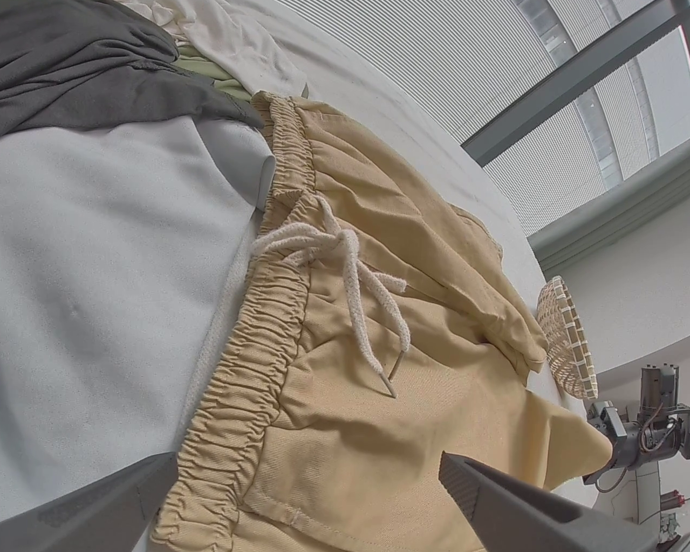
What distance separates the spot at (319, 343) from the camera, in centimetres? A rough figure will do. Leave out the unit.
13
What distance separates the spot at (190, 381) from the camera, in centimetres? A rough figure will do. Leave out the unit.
10
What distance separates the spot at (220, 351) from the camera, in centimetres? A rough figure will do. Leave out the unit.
12
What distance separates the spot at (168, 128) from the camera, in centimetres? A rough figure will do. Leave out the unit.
13
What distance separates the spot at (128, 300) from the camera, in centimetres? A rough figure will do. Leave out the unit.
9
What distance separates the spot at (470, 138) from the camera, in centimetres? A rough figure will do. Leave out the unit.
133
